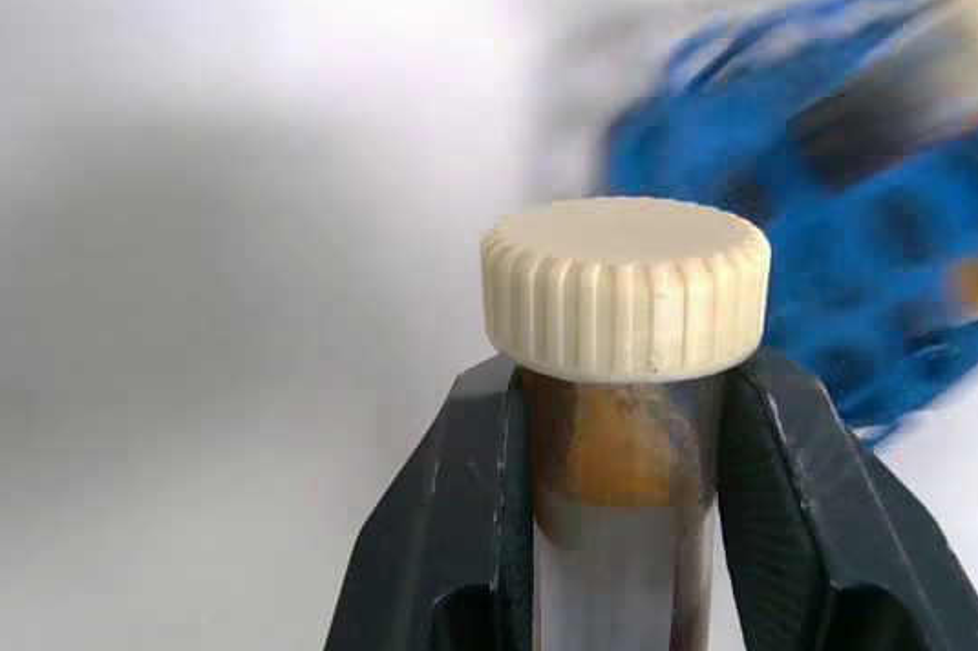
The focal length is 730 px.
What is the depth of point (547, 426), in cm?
8.1
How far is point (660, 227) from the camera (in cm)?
8.3
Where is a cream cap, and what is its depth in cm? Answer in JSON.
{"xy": [627, 284], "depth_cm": 7.0}
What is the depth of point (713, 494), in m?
0.09
